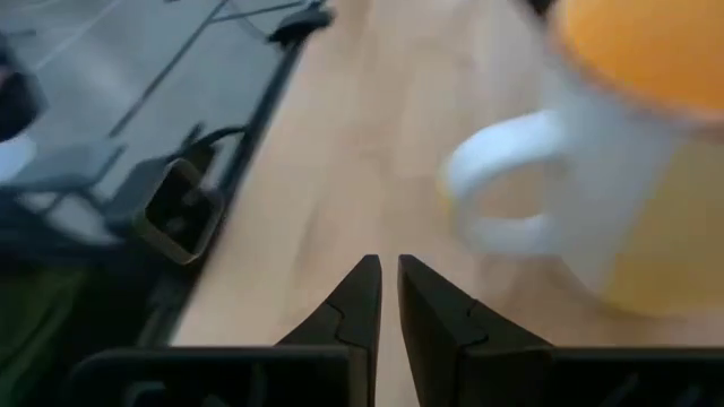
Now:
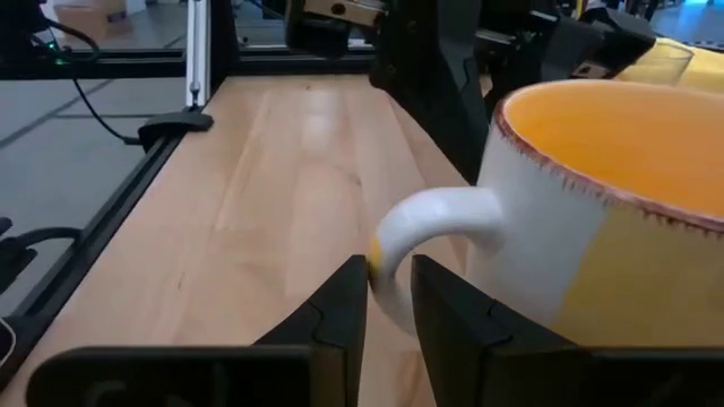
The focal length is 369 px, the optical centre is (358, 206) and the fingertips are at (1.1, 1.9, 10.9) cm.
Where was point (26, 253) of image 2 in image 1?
[210, 150]
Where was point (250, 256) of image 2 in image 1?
[371, 142]
